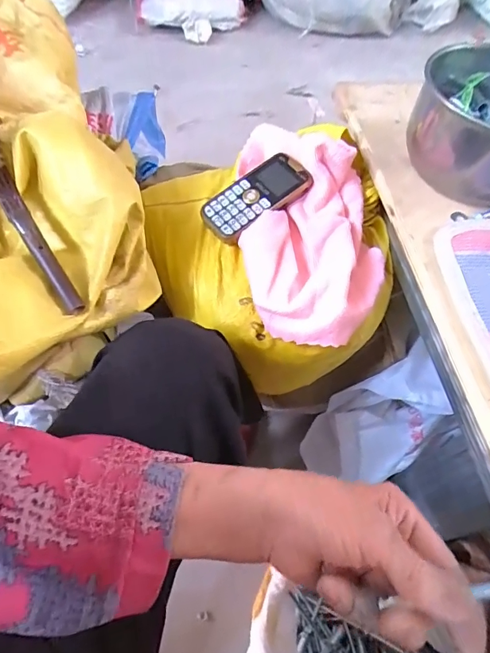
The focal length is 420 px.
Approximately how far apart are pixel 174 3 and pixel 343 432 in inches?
85.18

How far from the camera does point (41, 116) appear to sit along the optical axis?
1.372ft

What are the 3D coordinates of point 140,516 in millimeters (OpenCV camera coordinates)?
(-64, 116, 260)

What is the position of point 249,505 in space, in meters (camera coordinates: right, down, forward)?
(0.003, 0.109, 0.257)

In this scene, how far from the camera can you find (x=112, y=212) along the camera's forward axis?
1.301 feet

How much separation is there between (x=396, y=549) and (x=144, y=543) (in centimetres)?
15.0

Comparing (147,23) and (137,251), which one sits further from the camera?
(147,23)

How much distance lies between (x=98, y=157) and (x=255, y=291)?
0.207 m

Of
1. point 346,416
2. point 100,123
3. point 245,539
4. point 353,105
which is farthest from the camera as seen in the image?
point 100,123

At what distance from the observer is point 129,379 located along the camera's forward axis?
376mm

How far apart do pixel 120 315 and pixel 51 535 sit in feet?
0.696

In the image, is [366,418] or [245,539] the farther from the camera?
[366,418]

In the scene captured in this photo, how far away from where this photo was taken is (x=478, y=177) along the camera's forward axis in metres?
0.425

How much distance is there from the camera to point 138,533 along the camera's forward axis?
10.33 inches

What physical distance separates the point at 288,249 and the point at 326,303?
0.075 meters

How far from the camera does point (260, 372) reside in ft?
1.624

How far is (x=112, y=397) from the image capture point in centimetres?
38.0

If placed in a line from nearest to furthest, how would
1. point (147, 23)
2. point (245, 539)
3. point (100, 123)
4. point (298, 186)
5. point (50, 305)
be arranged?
point (245, 539), point (50, 305), point (298, 186), point (100, 123), point (147, 23)

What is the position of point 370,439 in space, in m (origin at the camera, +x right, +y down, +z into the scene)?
(0.175, 0.158, 0.592)

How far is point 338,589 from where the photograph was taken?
237 mm

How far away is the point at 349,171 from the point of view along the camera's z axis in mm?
494

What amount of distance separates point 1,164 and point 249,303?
0.283 m
